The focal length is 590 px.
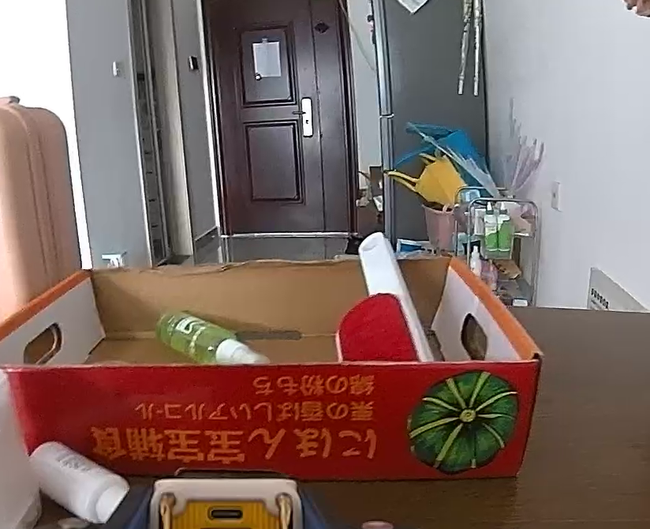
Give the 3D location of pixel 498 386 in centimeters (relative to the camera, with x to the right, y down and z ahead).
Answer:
(8.9, 5.8, 28.5)

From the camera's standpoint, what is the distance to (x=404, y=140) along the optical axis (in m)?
2.97

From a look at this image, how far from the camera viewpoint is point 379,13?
286.1 cm

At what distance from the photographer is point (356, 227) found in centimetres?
475.1

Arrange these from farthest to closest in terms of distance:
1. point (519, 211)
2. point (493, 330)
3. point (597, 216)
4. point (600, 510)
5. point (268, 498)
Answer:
1. point (519, 211)
2. point (597, 216)
3. point (493, 330)
4. point (600, 510)
5. point (268, 498)

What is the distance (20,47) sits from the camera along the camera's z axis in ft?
8.38

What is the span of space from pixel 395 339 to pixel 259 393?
0.343ft

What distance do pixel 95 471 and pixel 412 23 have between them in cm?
298.6

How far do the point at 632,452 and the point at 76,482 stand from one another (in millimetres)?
326

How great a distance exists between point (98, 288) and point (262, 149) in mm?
4442

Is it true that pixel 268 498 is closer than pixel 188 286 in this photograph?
Yes

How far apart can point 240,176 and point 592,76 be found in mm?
3787

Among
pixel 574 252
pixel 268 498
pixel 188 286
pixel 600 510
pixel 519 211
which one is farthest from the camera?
pixel 519 211

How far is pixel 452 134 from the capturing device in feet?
8.39

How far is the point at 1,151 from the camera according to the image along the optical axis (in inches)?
19.09

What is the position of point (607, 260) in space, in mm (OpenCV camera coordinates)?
(711, -33, 1358)

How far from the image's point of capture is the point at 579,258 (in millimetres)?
1580

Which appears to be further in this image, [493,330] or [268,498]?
[493,330]

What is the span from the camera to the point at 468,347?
41.6 centimetres

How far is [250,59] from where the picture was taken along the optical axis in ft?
15.29

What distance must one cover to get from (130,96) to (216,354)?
3296 mm

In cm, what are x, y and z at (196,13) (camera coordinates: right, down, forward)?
(-98.5, -213.9, 453.5)

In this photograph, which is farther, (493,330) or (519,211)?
(519,211)
